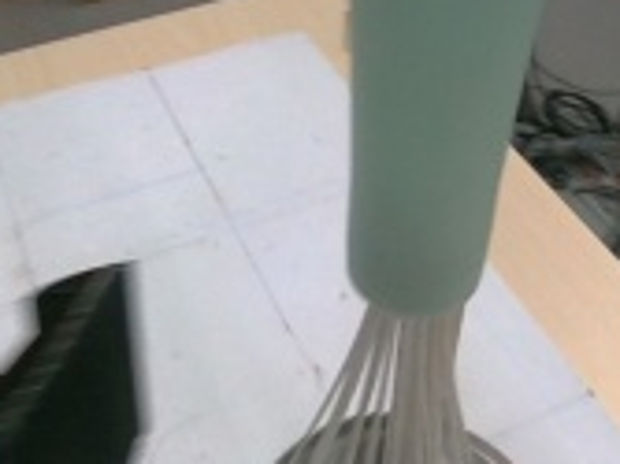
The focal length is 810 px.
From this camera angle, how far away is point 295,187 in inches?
21.41

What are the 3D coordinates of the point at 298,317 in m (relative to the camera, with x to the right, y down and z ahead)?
(-0.006, 0.050, 0.466)

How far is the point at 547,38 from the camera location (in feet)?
6.020

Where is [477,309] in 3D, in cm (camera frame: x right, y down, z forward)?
(9.7, 4.6, 46.4)

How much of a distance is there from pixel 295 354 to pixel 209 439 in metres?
0.069

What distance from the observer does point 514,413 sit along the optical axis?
1.365 feet

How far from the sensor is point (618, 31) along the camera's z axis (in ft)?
6.052

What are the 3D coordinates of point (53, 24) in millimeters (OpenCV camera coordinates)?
(-605, -489, 1953)

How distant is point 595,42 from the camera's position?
1819 millimetres

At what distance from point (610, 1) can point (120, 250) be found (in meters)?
1.732

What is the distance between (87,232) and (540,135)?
116.6 cm

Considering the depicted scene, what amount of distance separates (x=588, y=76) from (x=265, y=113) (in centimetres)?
131.9

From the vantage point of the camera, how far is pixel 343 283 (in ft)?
1.586

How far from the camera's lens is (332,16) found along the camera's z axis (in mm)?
713

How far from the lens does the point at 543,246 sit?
520 millimetres

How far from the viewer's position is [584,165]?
1479mm
